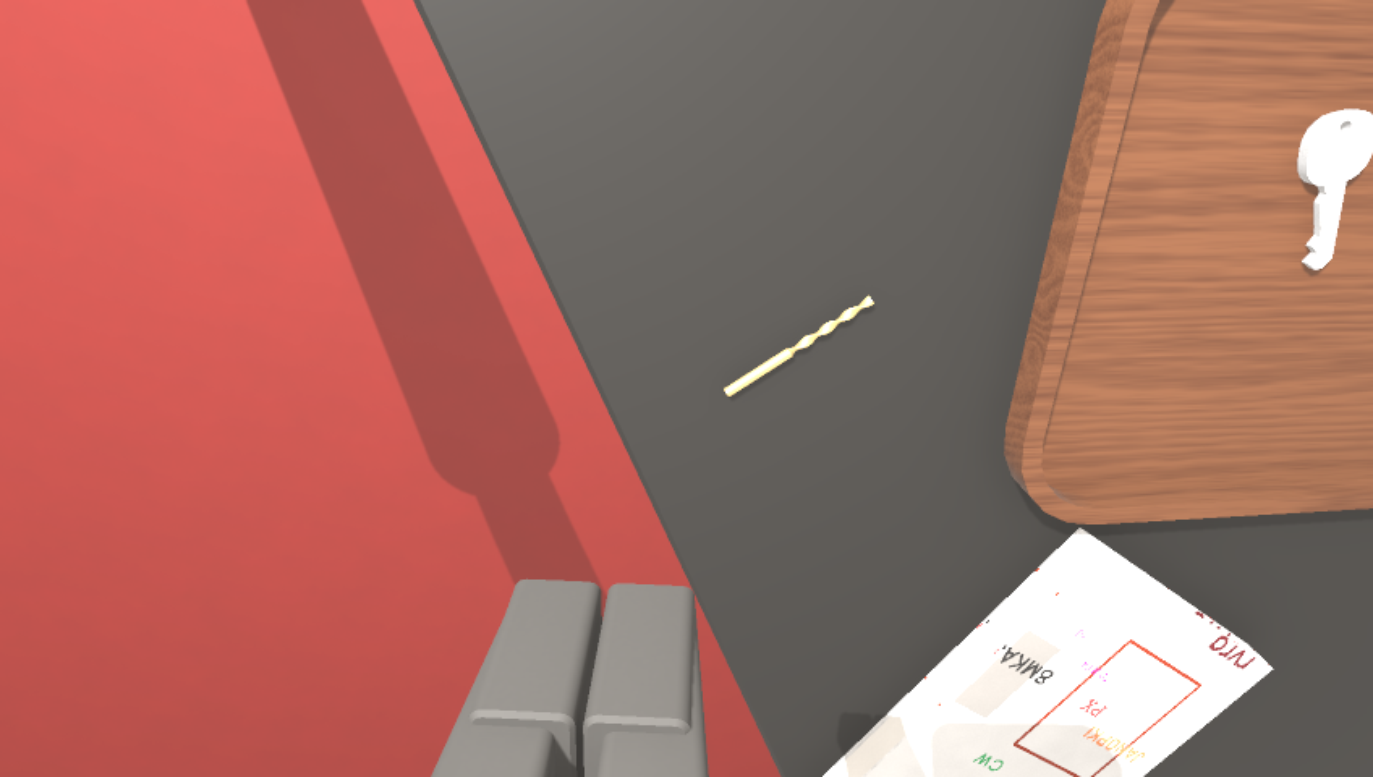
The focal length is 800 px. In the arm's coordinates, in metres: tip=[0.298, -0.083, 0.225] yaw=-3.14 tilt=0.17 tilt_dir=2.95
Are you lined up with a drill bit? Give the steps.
Drill bit: at (790, 352)
Where the gripper would land: (582, 252)
Error right in the image ≈ 0.068 m
Error up in the image ≈ -0.034 m
Image right, in the arm's axes = (cos(yaw), sin(yaw)) = (cos(-3.14), sin(-3.14)) = (-1.000, -0.002)
Image up, in the arm's axes = (-sin(yaw), cos(yaw)) = (0.002, -1.000)
Move = error right · image right + error up · image up = 0.068 · (-1.000, -0.002) + (-0.034) · (0.002, -1.000) = (-0.068, 0.034) m
Goal = tip + move = (0.298, -0.083) + (-0.068, 0.034) = (0.230, -0.049) m
Length of the move = √((-0.068)² + 0.034²) = 0.076 m
Lined up (within 0.02 m)? 0.076 ≥ 0.02, so no
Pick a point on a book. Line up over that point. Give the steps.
Book: at (1066, 680)
Where the gripper would land: (582, 252)
Error right in the image ≈ 0.197 m
Error up in the image ≈ -0.181 m
Image right, in the arm's axes = (cos(yaw), sin(yaw)) = (cos(-3.14), sin(-3.14)) = (-1.000, -0.002)
Image up, in the arm's axes = (-sin(yaw), cos(yaw)) = (0.002, -1.000)
Move = error right · image right + error up · image up = 0.197 · (-1.000, -0.002) + (-0.181) · (0.002, -1.000) = (-0.197, 0.181) m
Goal = tip + move = (0.298, -0.083) + (-0.197, 0.181) = (0.101, 0.098) m
Length of the move = √((-0.197)² + 0.181²) = 0.268 m
Lined up before moving (within 0.02 m)? 0.268 ≥ 0.02, so no
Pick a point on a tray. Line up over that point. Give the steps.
Tray: at (1203, 275)
Where the gripper would land: (582, 252)
Error right in the image ≈ 0.212 m
Error up in the image ≈ -0.008 m
Image right, in the arm's axes = (cos(yaw), sin(yaw)) = (cos(-3.14), sin(-3.14)) = (-1.000, -0.002)
Image up, in the arm's axes = (-sin(yaw), cos(yaw)) = (0.002, -1.000)
Move = error right · image right + error up · image up = 0.212 · (-1.000, -0.002) + (-0.008) · (0.002, -1.000) = (-0.212, 0.008) m
Goal = tip + move = (0.298, -0.083) + (-0.212, 0.008) = (0.086, -0.075) m
Length of the move = √((-0.212)² + 0.008²) = 0.212 m
Lined up before moving (within 0.02 m)? 0.212 ≥ 0.02, so no
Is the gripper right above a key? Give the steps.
Key: at (1330, 169)
Where the gripper would land: (582, 252)
Error right in the image ≈ 0.241 m
Error up in the image ≈ 0.029 m
Image right, in the arm's axes = (cos(yaw), sin(yaw)) = (cos(-3.14), sin(-3.14)) = (-1.000, -0.002)
Image up, in the arm's axes = (-sin(yaw), cos(yaw)) = (0.002, -1.000)
Move = error right · image right + error up · image up = 0.241 · (-1.000, -0.002) + 0.029 · (0.002, -1.000) = (-0.241, -0.029) m
Goal = tip + move = (0.298, -0.083) + (-0.241, -0.029) = (0.057, -0.112) m
Length of the move = √((-0.241)² + (-0.029)²) = 0.243 m
Lined up (within 0.02 m)? 0.243 ≥ 0.02, so no
